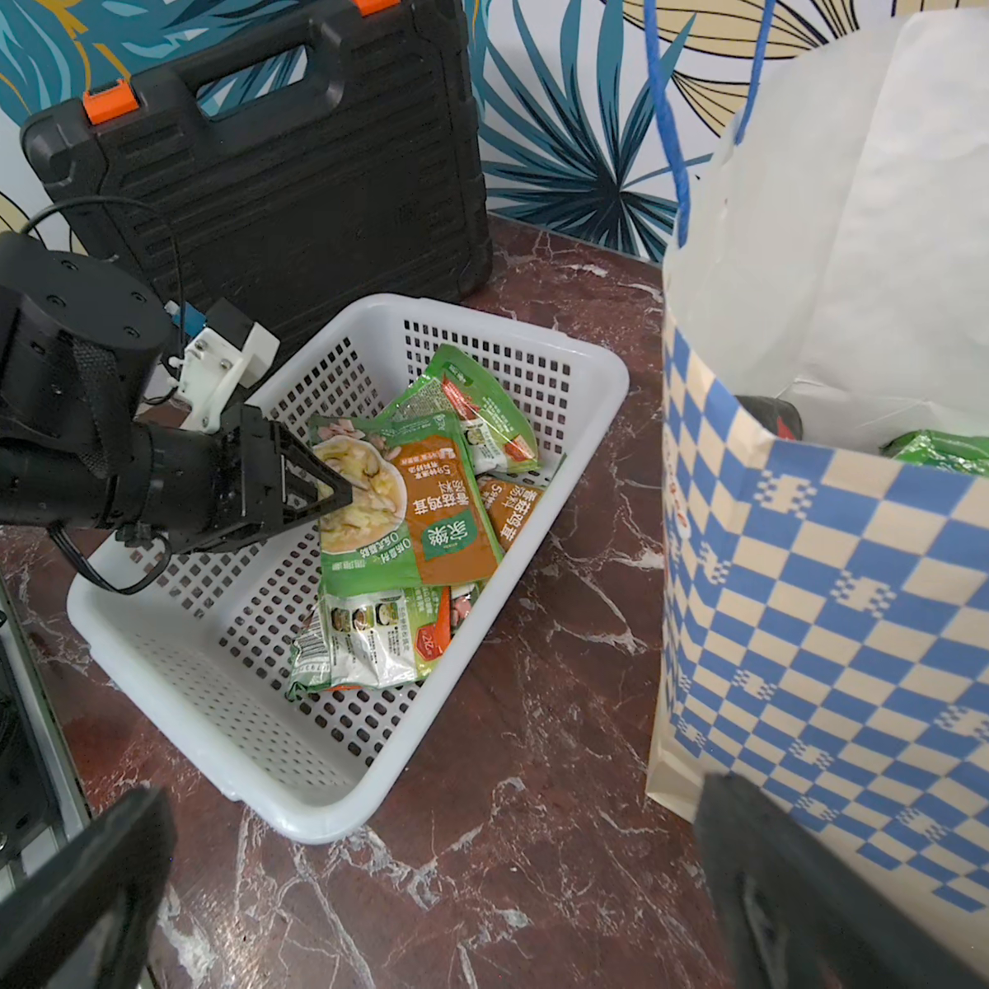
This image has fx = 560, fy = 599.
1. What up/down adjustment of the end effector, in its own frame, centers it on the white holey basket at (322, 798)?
17.2 centimetres down
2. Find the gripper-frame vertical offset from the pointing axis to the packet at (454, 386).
5.9 centimetres down
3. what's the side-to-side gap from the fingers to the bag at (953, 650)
12.8 centimetres right
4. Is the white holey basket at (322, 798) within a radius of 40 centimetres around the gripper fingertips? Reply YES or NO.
YES
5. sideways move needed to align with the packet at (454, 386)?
1.6 centimetres right
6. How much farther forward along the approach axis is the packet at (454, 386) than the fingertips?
approximately 42.0 centimetres
